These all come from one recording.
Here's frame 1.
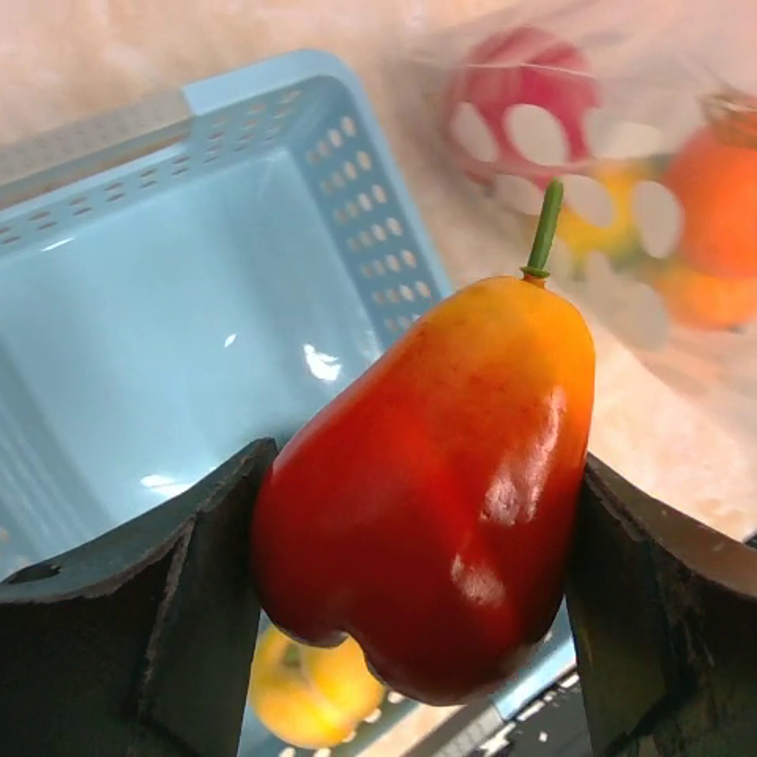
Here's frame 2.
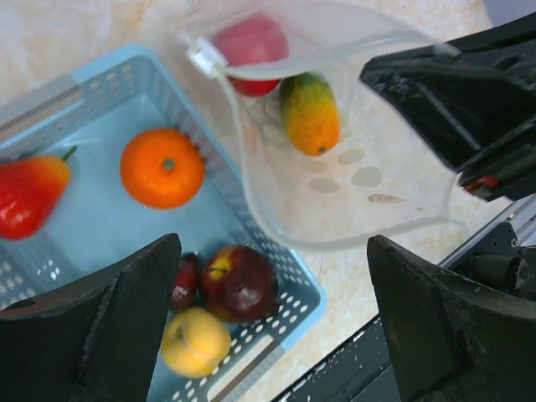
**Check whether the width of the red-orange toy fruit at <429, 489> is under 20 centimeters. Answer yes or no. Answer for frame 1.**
yes

